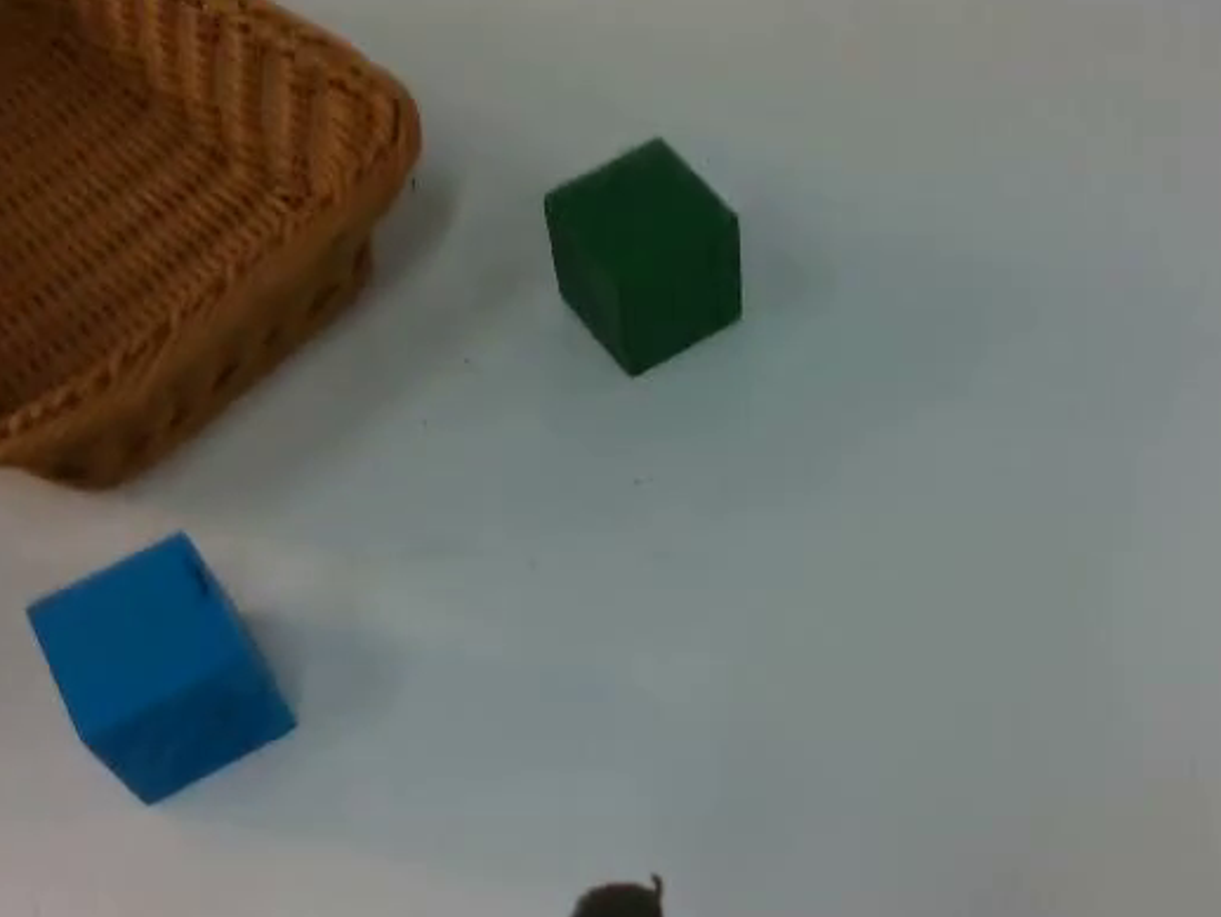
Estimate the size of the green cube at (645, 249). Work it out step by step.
Real span ≈ 6.8 cm
Endpoints: (603, 166), (695, 344)
Span in pixels = √((695 - 603)² + (344 - 166)²) = 200 px
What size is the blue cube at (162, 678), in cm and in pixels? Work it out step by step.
Real span ≈ 6.6 cm
Endpoints: (108, 570), (210, 772)
Span in pixels = √((210 - 108)² + (772 - 570)²) = 226 px
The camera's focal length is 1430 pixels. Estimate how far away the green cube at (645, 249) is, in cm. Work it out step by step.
Distance from the camera = focal length × real span / span in pixels = 1430 × 6.8 / 200 = 48.6 cm
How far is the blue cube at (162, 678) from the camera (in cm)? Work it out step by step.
Distance from the camera = focal length × real span / span in pixels = 1430 × 6.6 / 226 = 41.8 cm
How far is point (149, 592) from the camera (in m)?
0.412
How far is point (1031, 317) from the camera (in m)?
0.517
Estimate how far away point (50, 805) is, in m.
0.433
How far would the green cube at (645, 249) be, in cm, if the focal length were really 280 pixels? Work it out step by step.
Distance from the camera = focal length × real span / span in pixels = 280 × 6.8 / 200 = 9.5 cm
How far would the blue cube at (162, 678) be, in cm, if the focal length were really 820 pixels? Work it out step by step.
Distance from the camera = focal length × real span / span in pixels = 820 × 6.6 / 226 = 23.9 cm
